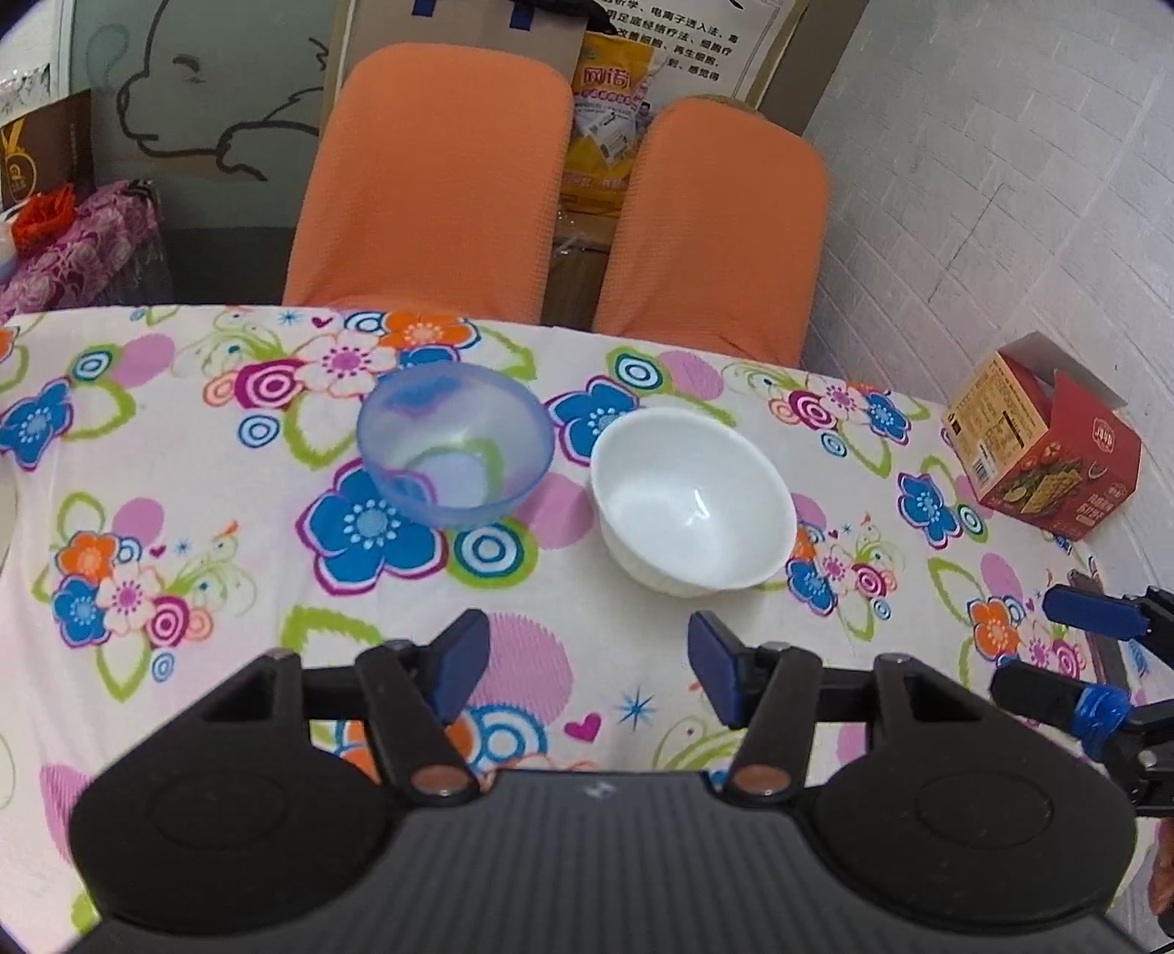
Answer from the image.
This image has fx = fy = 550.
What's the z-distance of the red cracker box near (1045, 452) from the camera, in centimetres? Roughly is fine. around 40 centimetres
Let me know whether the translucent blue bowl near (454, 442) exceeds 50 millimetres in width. yep
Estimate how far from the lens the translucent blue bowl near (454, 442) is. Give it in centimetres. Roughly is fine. around 32 centimetres
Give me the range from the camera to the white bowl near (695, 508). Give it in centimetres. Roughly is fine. around 34 centimetres
